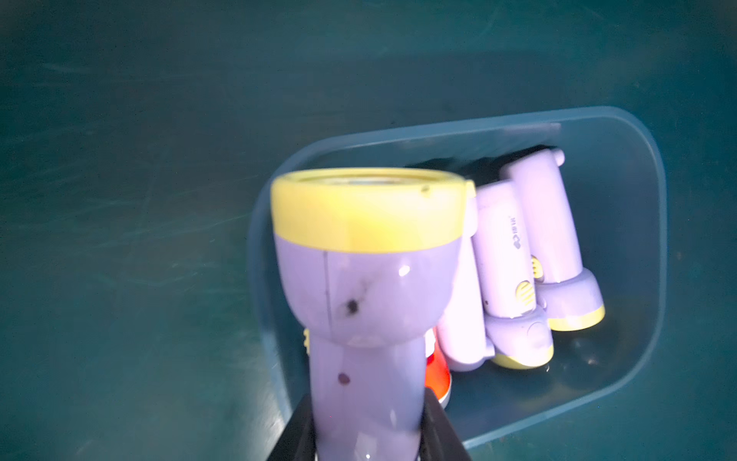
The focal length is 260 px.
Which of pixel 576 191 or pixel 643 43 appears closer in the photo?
pixel 576 191

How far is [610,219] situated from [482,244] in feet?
0.290

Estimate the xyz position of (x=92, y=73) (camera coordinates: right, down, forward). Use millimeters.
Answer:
(-160, -95, 151)

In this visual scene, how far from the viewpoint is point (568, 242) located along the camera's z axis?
179 millimetres

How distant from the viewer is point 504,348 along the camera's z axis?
176 millimetres

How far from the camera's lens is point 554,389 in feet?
0.582

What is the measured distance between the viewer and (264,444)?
0.192 metres

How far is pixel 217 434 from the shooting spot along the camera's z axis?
0.185 m

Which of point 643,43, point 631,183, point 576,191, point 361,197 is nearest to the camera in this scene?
point 361,197

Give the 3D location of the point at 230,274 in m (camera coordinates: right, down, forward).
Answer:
(-0.091, 0.018, 0.176)

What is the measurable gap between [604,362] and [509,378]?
2.64 inches

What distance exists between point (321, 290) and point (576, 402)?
20.8cm

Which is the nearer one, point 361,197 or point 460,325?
point 361,197

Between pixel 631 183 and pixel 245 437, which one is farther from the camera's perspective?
pixel 245 437

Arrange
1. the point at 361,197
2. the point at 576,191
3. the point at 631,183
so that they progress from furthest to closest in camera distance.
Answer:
the point at 576,191 > the point at 631,183 > the point at 361,197

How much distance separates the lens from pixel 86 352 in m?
0.164

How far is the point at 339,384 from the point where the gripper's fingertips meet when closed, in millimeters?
32

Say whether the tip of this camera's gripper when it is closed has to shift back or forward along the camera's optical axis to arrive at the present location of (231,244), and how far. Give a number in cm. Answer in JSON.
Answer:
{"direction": "forward", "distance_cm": 7.9}

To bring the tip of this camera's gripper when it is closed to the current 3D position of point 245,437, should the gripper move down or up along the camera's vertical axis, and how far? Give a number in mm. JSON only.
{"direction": "down", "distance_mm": 81}

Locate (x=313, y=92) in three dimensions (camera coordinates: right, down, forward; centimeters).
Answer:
(-3.5, -9.8, 17.6)

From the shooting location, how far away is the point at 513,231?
0.566 feet

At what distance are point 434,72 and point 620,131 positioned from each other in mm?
122

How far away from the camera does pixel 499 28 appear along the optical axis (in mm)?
197

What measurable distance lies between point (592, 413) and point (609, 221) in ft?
0.658

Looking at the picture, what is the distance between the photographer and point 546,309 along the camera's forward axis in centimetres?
18.4

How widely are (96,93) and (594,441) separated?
1.608 feet

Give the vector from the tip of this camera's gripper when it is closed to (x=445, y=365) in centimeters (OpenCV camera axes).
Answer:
(5.5, 2.5, 7.8)
